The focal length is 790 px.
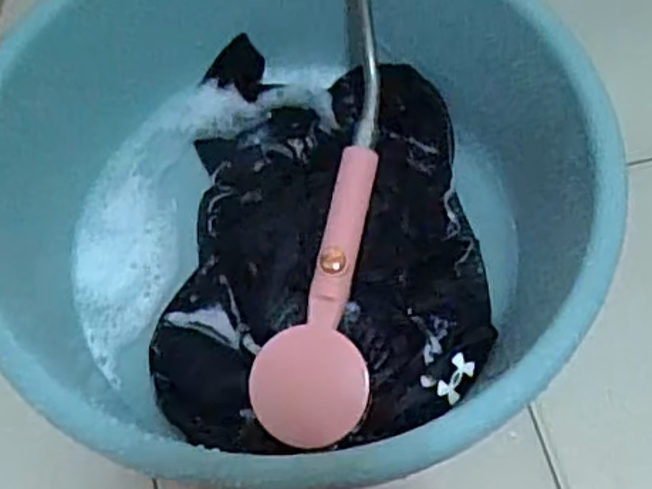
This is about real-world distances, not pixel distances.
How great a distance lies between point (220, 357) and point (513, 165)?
0.281 meters

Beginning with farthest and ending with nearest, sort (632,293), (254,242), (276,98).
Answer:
(632,293) → (276,98) → (254,242)

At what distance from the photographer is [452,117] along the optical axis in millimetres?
692

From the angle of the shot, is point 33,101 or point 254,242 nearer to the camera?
point 33,101

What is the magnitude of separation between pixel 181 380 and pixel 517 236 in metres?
0.297

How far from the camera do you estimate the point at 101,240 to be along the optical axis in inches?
26.51

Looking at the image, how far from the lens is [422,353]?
0.611 meters

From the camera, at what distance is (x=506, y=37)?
611 mm

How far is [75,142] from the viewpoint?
65.9cm

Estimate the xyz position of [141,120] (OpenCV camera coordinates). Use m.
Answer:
(-0.166, -0.112, 0.713)

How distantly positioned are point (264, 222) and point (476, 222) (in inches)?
7.17

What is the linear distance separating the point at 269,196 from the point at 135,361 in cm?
17.8

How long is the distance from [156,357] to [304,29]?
1.059ft

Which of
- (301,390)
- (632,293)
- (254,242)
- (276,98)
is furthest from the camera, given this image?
(632,293)

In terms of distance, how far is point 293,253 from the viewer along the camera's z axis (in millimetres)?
651

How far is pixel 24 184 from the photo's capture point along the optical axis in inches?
23.18

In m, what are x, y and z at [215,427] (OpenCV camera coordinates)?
(-0.083, 0.137, 0.596)

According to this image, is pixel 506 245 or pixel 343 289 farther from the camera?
pixel 506 245

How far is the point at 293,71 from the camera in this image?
743 millimetres

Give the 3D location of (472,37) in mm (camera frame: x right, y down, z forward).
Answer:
(119, -167, 644)

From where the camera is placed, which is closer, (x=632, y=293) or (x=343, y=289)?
(x=343, y=289)

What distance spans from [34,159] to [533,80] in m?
0.381

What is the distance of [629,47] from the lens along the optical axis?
85.5cm
